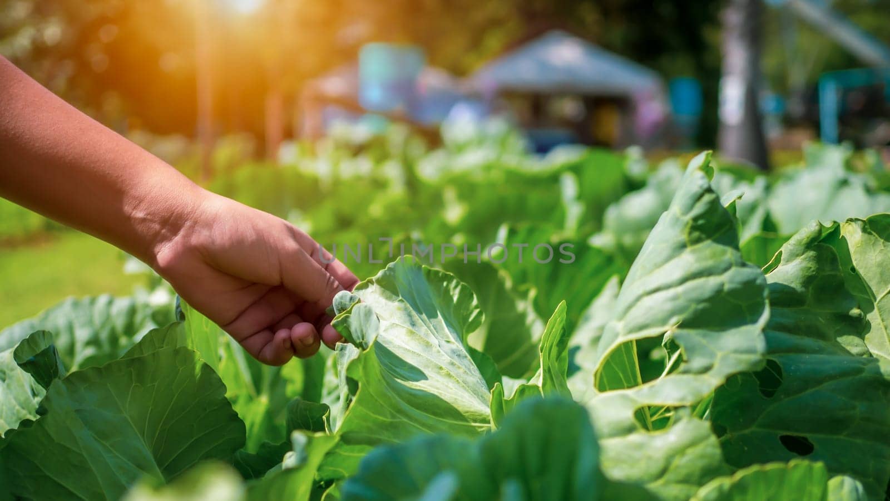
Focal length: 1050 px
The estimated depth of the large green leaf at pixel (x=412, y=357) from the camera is 102.3 cm.
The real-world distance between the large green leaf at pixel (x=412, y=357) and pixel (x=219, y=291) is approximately 27.0 cm.
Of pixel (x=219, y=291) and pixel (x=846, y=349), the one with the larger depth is pixel (x=219, y=291).
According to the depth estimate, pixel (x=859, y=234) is 105.9 cm from the camera.
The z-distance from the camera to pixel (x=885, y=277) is 104.4 cm.
